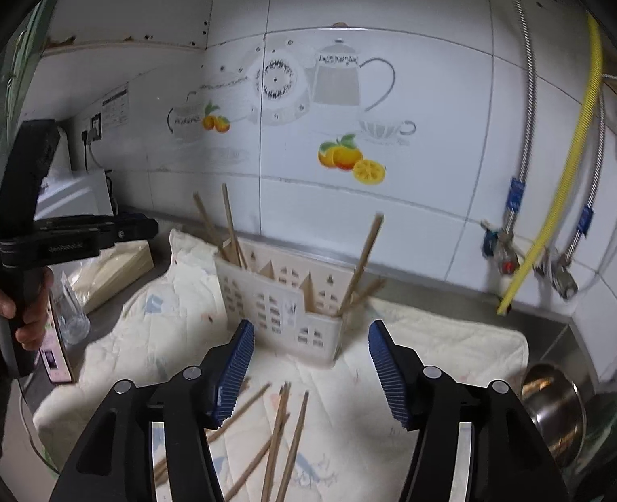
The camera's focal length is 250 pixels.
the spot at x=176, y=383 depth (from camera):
6.8 cm
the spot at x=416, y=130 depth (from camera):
28.1 cm
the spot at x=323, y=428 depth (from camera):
25.7 cm
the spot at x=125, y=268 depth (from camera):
45.4 cm
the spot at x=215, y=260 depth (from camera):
32.4 cm
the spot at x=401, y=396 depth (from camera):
7.2 cm
